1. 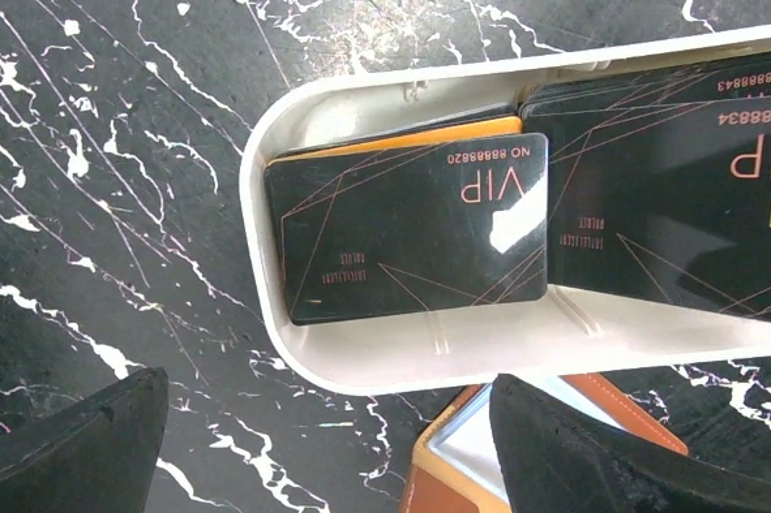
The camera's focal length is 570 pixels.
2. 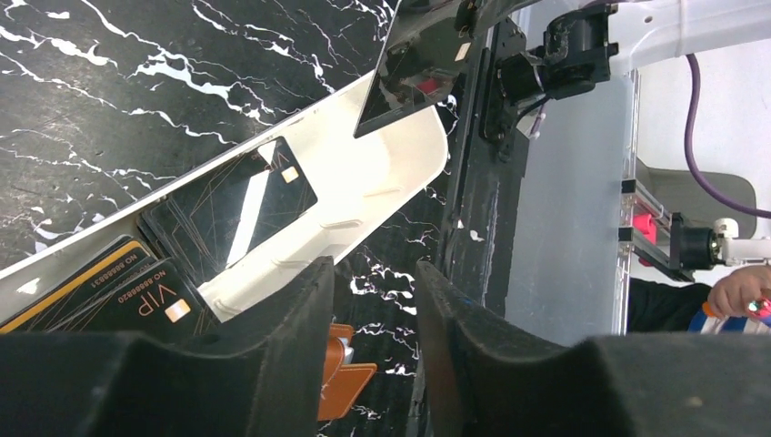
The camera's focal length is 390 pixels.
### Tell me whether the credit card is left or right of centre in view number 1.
right

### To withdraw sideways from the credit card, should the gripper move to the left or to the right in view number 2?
right

